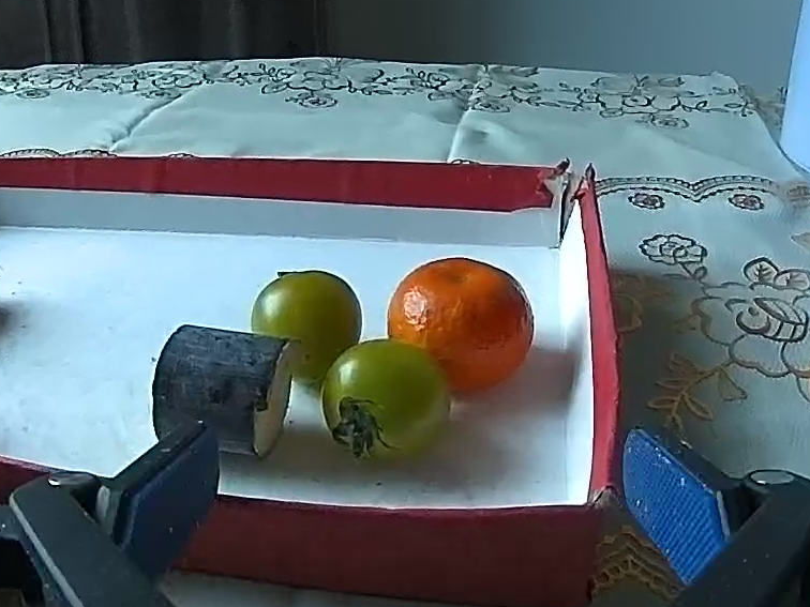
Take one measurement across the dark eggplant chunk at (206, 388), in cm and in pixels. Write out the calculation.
True span ≈ 3.7 cm
Edges: (152, 381), (289, 400)
Apparent span = √((289 − 152)² + (400 − 381)²) = 138 px
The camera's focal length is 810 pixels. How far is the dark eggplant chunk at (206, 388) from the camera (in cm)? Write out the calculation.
Distance = focal length × true span ÷ apparent span = 810 × 3.7 ÷ 138 = 21.7 cm
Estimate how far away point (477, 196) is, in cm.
32.8
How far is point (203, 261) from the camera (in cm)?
32.2
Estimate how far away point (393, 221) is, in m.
0.333
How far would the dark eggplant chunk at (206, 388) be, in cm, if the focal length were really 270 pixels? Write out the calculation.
Distance = focal length × true span ÷ apparent span = 270 × 3.7 ÷ 138 = 7.2 cm
